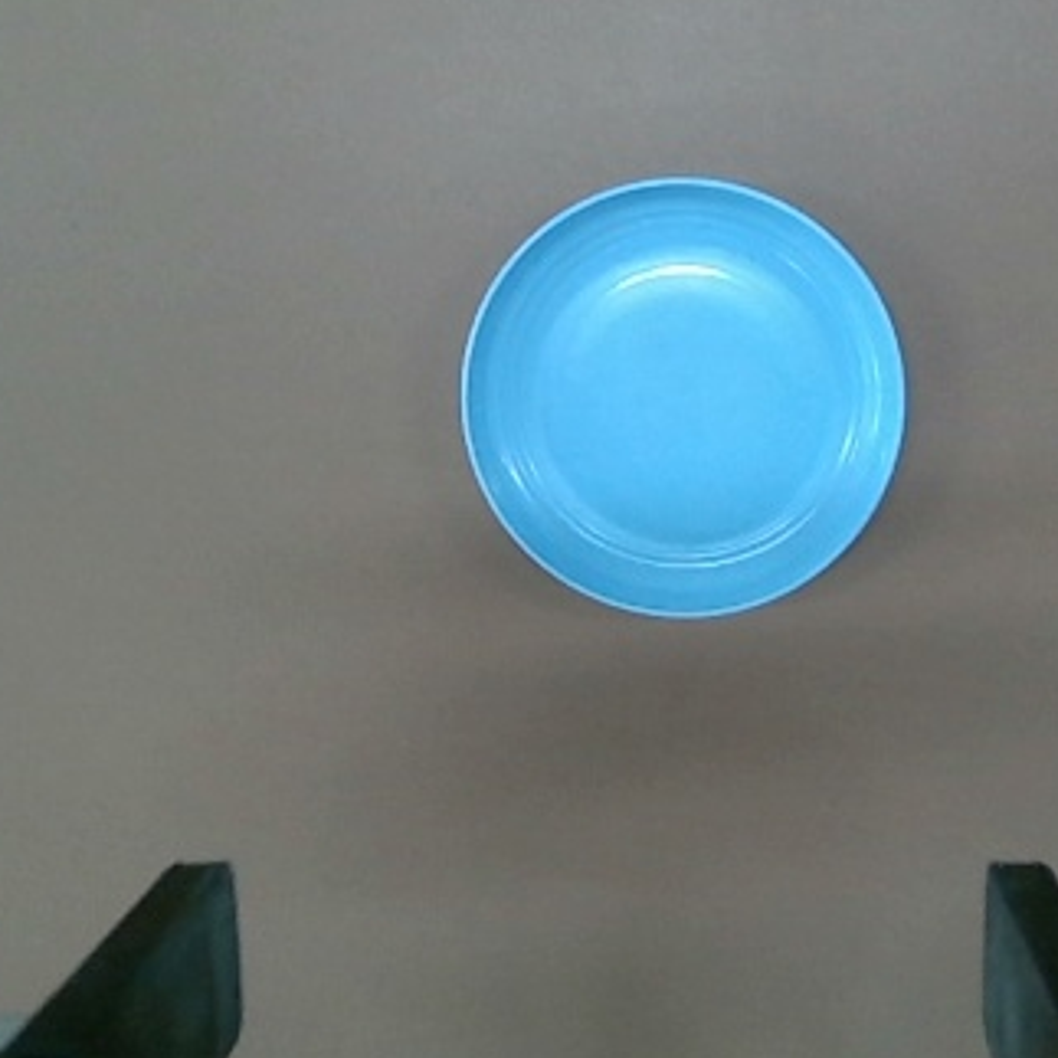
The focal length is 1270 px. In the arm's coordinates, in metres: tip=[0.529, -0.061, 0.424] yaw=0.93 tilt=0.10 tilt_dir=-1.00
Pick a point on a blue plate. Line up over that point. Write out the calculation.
Blue plate: pixel (686, 397)
Spot straight below the gripper: (703, 382)
Offset right in the image ~ -0.008 m
Offset up in the image ~ -0.007 m
Image right, in the arm's axes = (cos(yaw), sin(yaw)) = (cos(0.93), sin(0.93)) = (0.598, 0.802)
Image up, in the arm's axes = (-sin(yaw), cos(yaw)) = (-0.802, 0.598)
Move = offset right * image right + offset up * image up = -0.008 * (0.598, 0.802) + (-0.007) * (-0.802, 0.598) = (0.001, -0.011) m
Target = tip + move = (0.529, -0.061) + (0.001, -0.011) = (0.530, -0.072) m
Distance to move = sqrt(0.001**2 + (-0.011)**2) = 0.011 m
Lined up to begin with (within 0.02 m)? 0.011 < 0.02, so yes
